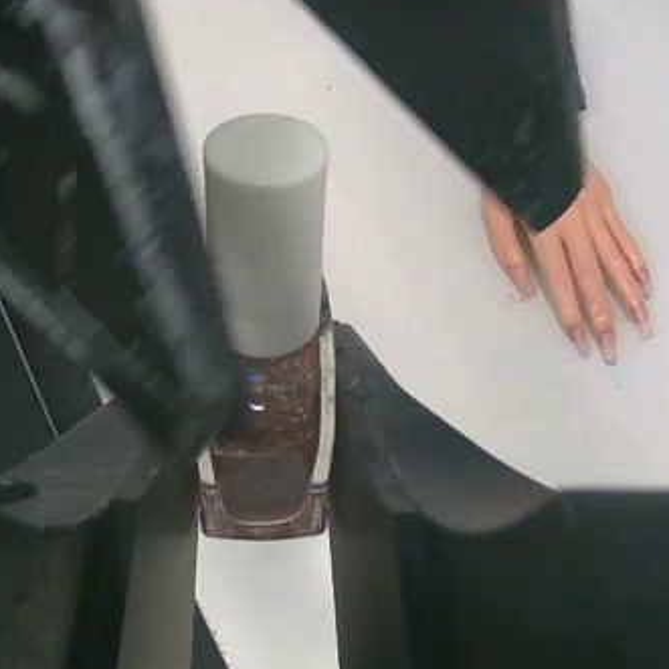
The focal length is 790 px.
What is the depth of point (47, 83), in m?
0.069
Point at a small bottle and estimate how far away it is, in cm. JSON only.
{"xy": [263, 469], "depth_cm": 11.0}
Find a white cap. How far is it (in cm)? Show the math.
Pixel: (263, 160)
Endpoints: (265, 114), (265, 356)
Size in pixels = 356 - 114 = 242 px
Physical size ≈ 3.2 cm
Distance = focal length × physical size / size in pixels = 790 × 3.2 / 242 = 10.4 cm
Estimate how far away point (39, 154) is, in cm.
7.3
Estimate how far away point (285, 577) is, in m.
0.472
